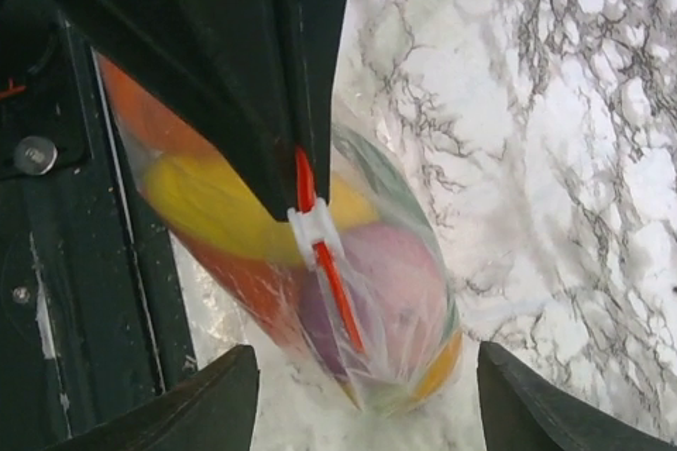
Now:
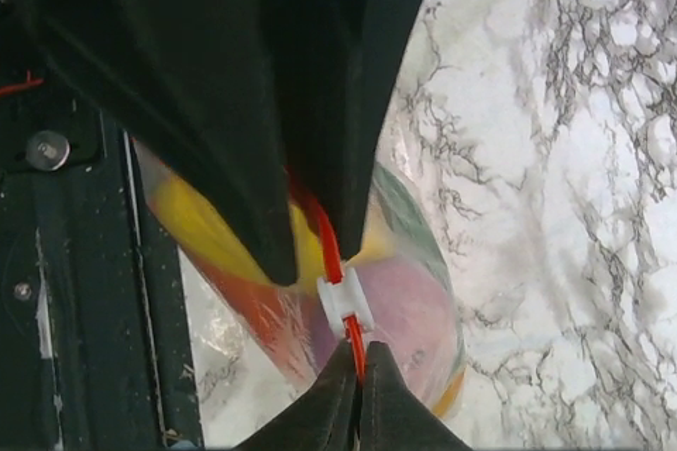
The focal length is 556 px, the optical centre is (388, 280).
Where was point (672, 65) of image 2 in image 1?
[640, 29]
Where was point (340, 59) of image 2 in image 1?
moved
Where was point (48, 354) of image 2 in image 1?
[51, 354]
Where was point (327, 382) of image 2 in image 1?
on the gripper
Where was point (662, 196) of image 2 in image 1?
[639, 156]
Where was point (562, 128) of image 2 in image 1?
[537, 98]
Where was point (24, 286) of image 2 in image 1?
[22, 290]
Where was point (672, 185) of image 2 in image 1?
[648, 145]
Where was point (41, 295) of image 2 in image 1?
[40, 297]
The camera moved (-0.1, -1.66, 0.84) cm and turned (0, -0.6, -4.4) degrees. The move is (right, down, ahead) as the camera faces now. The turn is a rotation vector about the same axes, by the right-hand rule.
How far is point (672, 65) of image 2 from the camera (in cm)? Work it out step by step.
In image 1: (640, 29)
Lens distortion: small
Without the rotation = (640, 29) rotated by (0, 0.6, 4.4) degrees = (666, 48)
Shift in y = 48 − 65 = -17 px
Pixels from centre = 48 − 280 = -232 px
Depth = (focal length × move down − pixels from centre × move ahead) ÷ shift = (556 × (-1.66) − (-232) × 0.84) ÷ (-17) = (-922.96 − (-194.88)) ÷ (-17) = -728.08 ÷ (-17) = 42.8 cm
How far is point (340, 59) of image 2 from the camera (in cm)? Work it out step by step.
In image 1: it moved, so can't triangulate
Estimated depth ≈ 10.5 cm
